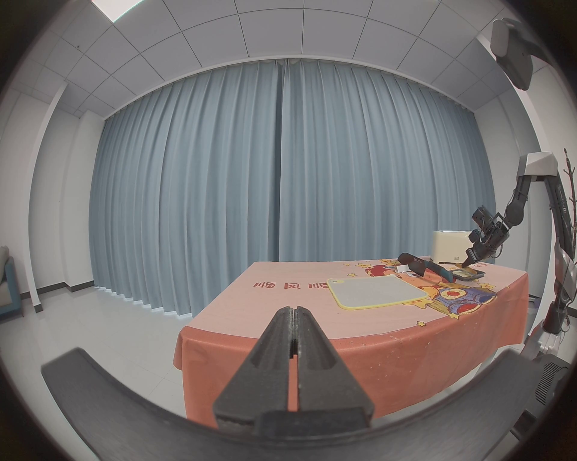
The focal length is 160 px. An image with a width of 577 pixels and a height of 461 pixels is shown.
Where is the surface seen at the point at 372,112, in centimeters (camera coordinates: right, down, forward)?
(86.3, -119.5, 122.1)

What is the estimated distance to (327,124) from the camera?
1.239 meters

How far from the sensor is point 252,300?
365mm

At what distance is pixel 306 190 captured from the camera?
125.2 centimetres

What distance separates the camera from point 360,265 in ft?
2.244

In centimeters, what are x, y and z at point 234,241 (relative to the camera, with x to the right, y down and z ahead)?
(-45.3, 10.0, 130.5)

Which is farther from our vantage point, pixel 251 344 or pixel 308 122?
pixel 308 122

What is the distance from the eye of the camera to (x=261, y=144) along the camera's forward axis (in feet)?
4.164

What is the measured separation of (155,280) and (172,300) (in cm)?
29.3

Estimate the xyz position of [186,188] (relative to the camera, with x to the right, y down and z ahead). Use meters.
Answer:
(-0.950, -0.393, 1.293)

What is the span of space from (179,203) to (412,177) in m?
2.274

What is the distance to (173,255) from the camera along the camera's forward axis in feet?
4.289

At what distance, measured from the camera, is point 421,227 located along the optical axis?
4.013 ft

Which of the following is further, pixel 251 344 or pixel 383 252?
pixel 383 252

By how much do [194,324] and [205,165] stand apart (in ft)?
4.713

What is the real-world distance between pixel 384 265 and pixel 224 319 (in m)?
0.684

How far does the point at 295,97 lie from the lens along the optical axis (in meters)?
1.259

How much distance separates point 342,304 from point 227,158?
141.0 cm

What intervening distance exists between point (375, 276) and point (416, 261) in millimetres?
178

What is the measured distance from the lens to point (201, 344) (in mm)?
201
